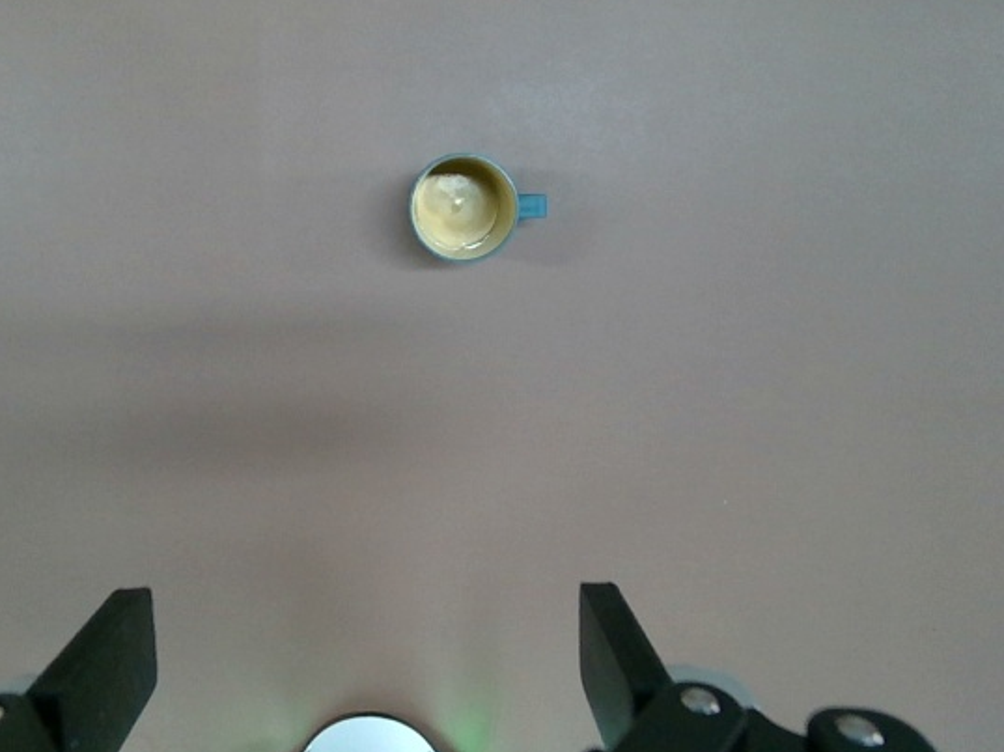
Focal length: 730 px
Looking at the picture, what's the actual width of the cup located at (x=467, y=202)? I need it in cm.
9.1 centimetres
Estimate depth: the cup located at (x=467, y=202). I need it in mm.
628 millimetres
